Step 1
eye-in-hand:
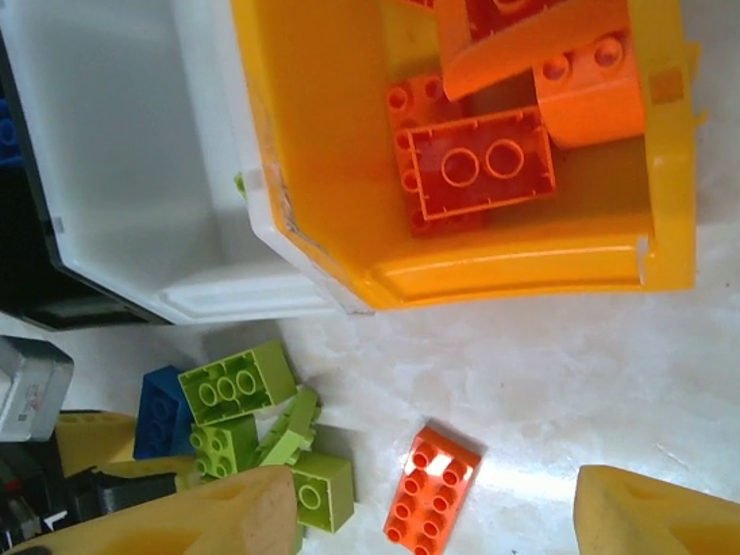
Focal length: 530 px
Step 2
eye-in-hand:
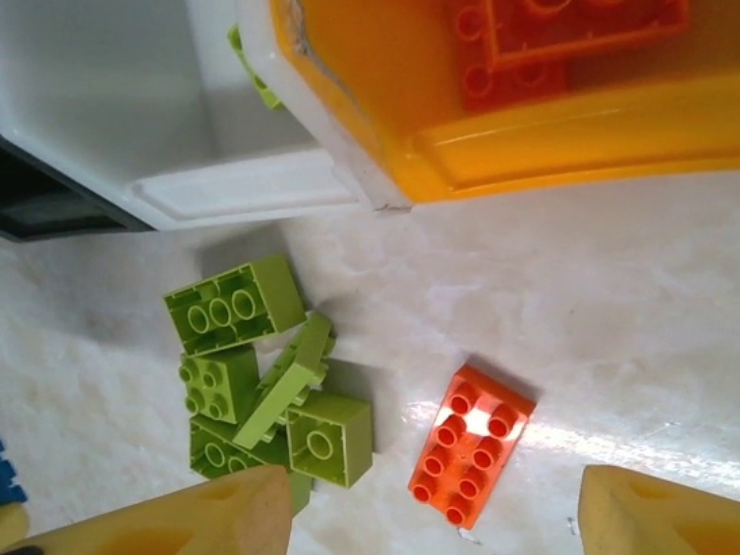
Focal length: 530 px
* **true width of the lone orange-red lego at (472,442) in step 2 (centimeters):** 3.0
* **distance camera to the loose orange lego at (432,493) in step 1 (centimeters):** 25.2
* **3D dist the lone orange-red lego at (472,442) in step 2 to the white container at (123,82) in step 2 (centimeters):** 18.9
